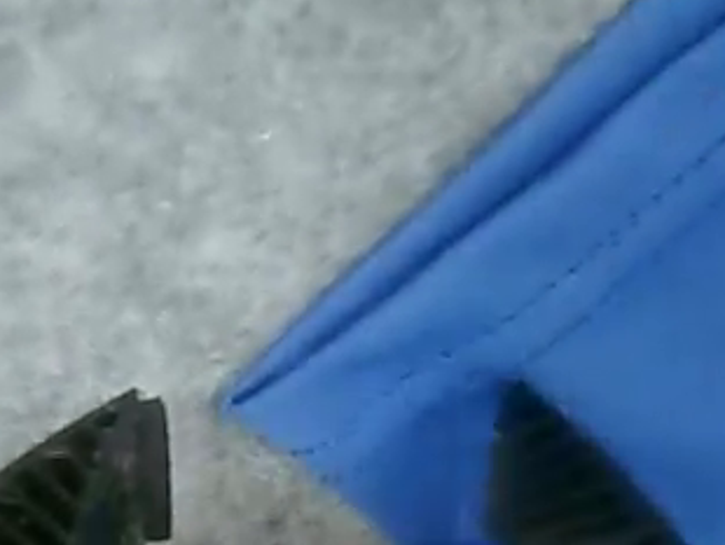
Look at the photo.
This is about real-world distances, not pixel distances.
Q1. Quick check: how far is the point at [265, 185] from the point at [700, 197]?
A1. 47mm

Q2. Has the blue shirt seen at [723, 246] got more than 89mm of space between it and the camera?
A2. yep

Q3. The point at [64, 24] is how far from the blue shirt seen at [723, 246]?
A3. 76mm

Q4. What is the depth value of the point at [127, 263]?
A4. 120mm

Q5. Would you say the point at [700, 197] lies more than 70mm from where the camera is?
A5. yep

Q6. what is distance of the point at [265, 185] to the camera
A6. 118mm

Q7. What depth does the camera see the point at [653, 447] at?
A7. 137mm

